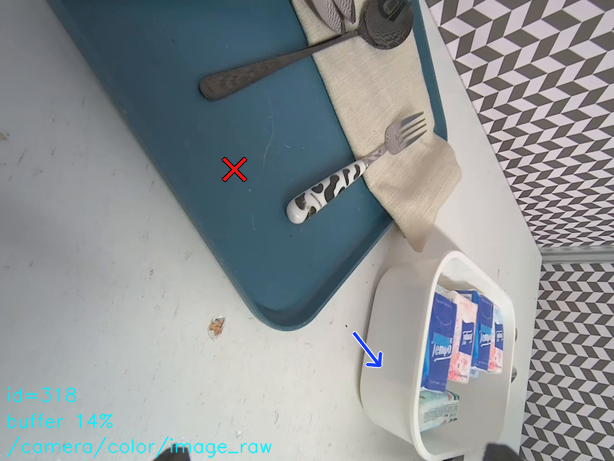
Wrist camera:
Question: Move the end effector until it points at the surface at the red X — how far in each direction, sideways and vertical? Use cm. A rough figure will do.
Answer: Adjust 5 centimeters left and 5 centimeters up.

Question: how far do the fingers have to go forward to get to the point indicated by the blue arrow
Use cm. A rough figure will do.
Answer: Around 14 centimeters to go.

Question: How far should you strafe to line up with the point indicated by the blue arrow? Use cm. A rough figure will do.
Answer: That's 5 centimeters right.

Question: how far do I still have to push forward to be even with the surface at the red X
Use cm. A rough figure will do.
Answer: Something like 14 centimeters.

